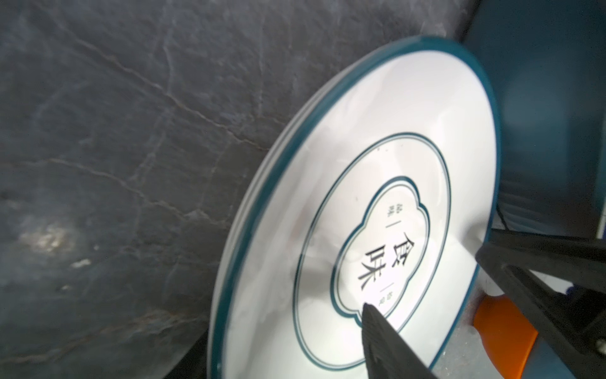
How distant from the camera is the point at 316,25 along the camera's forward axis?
0.283ft

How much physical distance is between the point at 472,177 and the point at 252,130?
14.0 cm

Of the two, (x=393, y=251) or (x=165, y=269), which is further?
(x=393, y=251)

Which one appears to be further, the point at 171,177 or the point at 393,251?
the point at 393,251

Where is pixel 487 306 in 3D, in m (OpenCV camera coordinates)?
(0.247, 0.141, 0.278)

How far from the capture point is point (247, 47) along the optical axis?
75 millimetres

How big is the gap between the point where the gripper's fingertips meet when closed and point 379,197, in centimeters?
6.4

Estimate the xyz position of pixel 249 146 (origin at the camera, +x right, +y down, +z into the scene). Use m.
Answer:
(-0.020, -0.017, 0.083)

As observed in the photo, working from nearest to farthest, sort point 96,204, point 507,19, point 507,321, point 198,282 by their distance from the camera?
point 96,204 < point 198,282 < point 507,19 < point 507,321

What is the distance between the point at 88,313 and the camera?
2.70 inches

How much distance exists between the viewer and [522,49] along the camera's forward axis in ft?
0.336

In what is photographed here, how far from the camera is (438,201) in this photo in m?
0.130

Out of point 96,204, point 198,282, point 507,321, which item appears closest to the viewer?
point 96,204

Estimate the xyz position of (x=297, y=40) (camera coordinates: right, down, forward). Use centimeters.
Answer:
(-0.1, -5.6, 8.4)

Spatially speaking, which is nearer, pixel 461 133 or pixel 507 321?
pixel 461 133

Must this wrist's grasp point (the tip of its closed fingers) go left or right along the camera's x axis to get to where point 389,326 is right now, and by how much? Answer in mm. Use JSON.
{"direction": "right", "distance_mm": 33}

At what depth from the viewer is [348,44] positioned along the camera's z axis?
0.096 meters

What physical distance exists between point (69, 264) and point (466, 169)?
18.8cm

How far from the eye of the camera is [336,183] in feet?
0.282

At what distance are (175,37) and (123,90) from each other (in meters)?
0.021

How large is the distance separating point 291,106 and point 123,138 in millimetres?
59

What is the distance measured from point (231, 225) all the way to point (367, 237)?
67 mm

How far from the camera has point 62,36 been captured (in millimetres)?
54

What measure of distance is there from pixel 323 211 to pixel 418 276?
0.102m

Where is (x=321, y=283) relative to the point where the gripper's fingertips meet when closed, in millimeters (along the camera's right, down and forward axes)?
(10, -12, 2)

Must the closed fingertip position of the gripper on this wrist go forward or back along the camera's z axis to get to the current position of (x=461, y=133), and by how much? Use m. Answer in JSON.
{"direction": "forward", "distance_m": 0.021}

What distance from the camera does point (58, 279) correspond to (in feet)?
0.207
